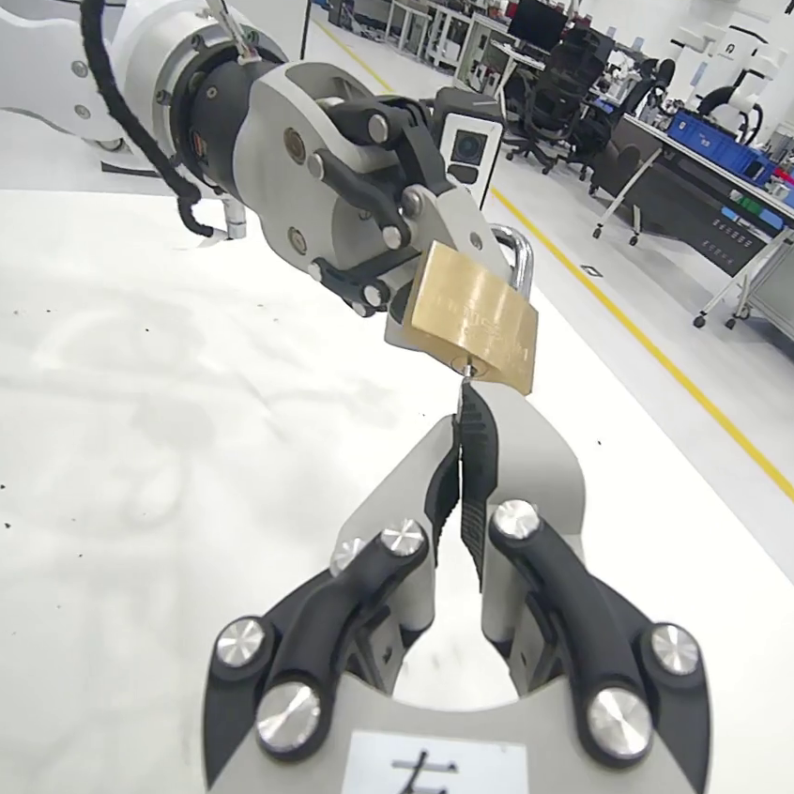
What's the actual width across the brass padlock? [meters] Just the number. 0.034
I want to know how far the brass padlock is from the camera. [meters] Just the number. 0.139
